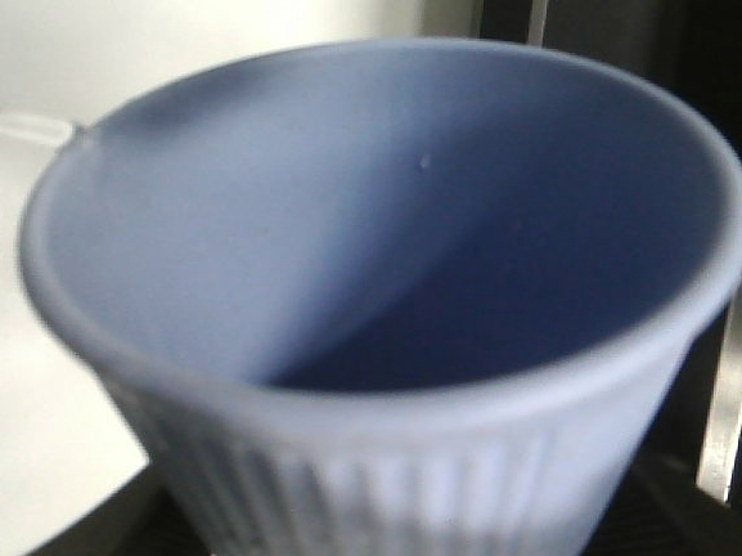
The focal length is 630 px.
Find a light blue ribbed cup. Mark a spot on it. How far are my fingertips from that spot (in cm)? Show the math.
Where the fingertips would meet: at (402, 466), depth ≈ 11.7 cm
Light blue ribbed cup: at (389, 290), depth ≈ 13.0 cm
Ahead = object depth − fingertip depth = 13.0 − 11.7 = 1.3 cm
Right of the fingertips ≈ -0.3 cm
Down from the fingertips ≈ -3.3 cm
Total distance = √(ahead² + right² + down²) = √(1.3² + (-0.3)² + (-3.3)²) = 3.6 cm
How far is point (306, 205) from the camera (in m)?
0.11
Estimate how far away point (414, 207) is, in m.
0.12
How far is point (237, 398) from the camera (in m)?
0.05
